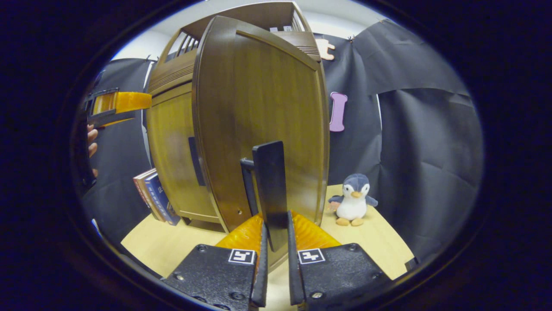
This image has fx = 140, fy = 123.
Relative to the camera, the small plush penguin near (352, 199) sits at a depth of 44.1 cm.
As for pixel (197, 215) and the shoe cabinet near (170, 142), the farther away is pixel (197, 215).
From the camera's viewpoint, the closer of pixel (362, 90) and pixel (322, 138) is pixel (322, 138).
In camera coordinates, pixel (205, 99) has a depth of 10.3 cm.
Between pixel (182, 169) and pixel (312, 236), the nearer to the camera turns out to be pixel (312, 236).
The image puts pixel (327, 160) at a depth of 34.0 cm.
